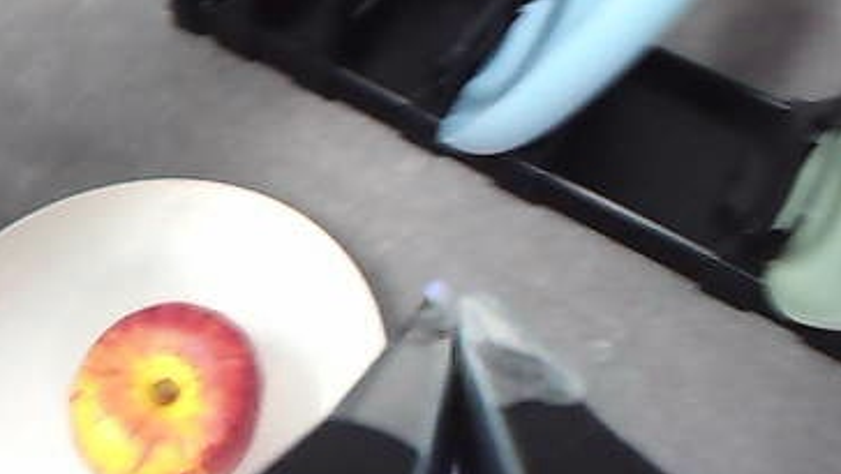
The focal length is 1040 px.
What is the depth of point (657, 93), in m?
0.55
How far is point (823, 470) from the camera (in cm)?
43.5
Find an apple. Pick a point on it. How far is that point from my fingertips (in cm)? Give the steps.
Where the fingertips would meet: at (456, 323), depth: about 13.4 cm
Apple: at (165, 396), depth: about 37.7 cm
Ahead = object depth - fingertip depth = 37.7 - 13.4 = 24.3 cm
Right of the fingertips: about -10.6 cm
Down from the fingertips: about 7.3 cm
Total distance = sqrt(ahead^2 + right^2 + down^2) = sqrt(24.3^2 + (-10.6)^2 + 7.3^2) = 27.5 cm
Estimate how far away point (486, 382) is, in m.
0.10
